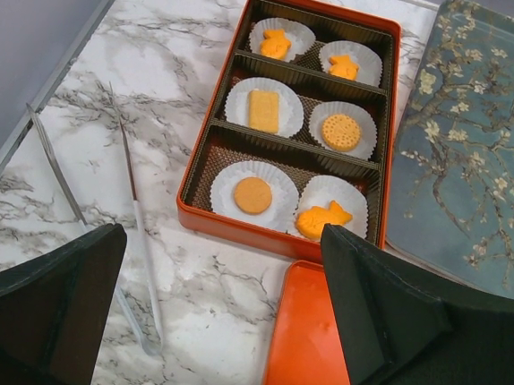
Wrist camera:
Operator: In an image editor, if I drag the gripper horizontally until it overlaps the orange star cookie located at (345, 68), which direction, left or right, do I drag? Return JSON.
Robot: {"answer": "right"}
Operator: Cropping away the half of the image without the orange star cookie, which half would be kept, left or right? Return JSON.
Robot: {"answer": "right"}
